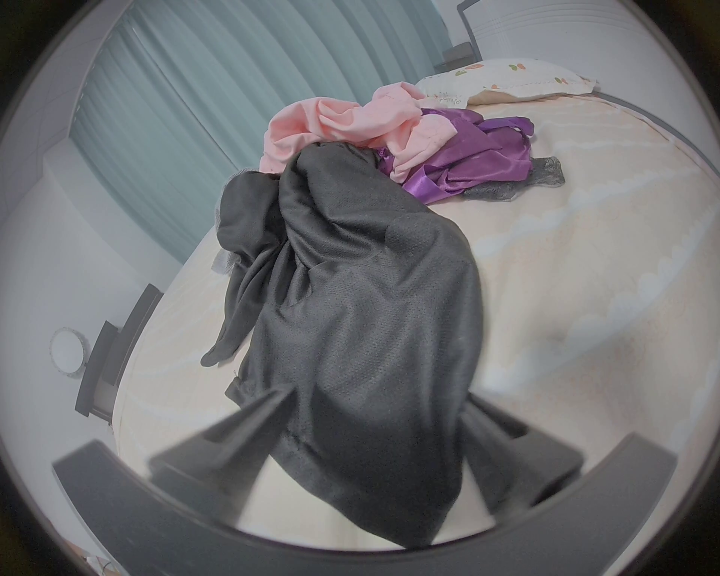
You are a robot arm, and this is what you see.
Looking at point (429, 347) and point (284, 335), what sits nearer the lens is point (429, 347).
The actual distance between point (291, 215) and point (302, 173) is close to 42 mm.
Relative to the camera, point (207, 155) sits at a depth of 1075 mm.
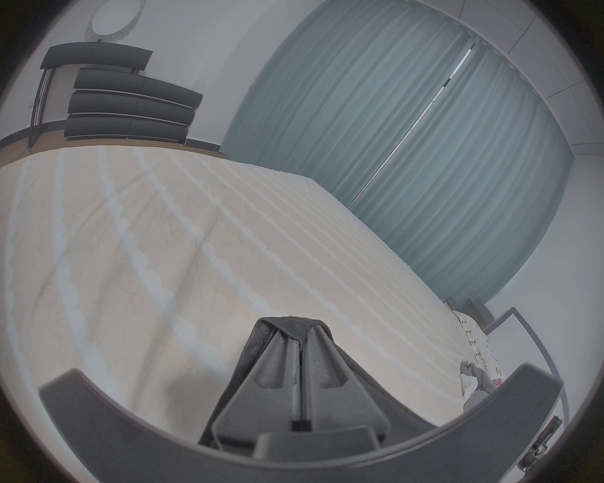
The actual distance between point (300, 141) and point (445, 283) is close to 1842 mm.
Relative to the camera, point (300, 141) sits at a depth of 1340 mm.
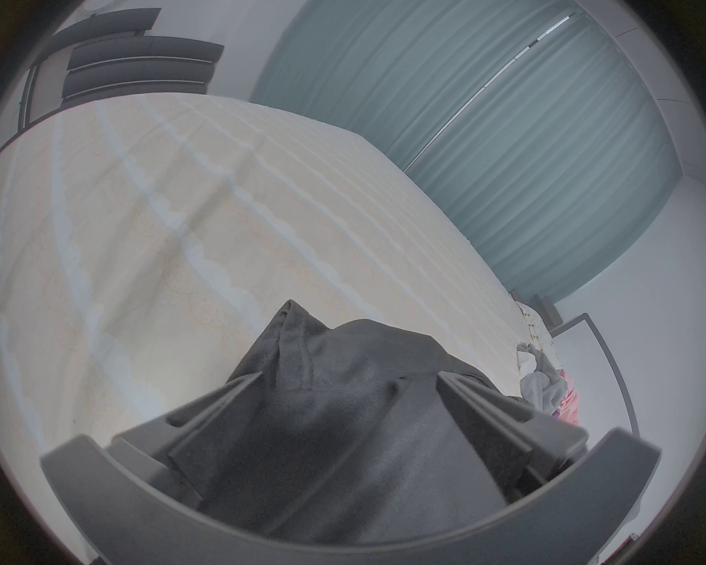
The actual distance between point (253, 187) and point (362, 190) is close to 230 mm.
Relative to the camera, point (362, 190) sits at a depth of 351 mm.
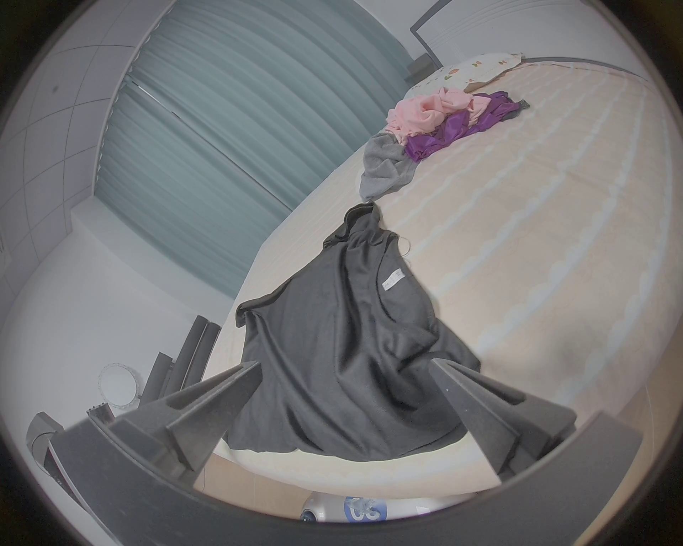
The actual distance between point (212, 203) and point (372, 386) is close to 2085 mm.
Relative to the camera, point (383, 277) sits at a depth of 261 mm.
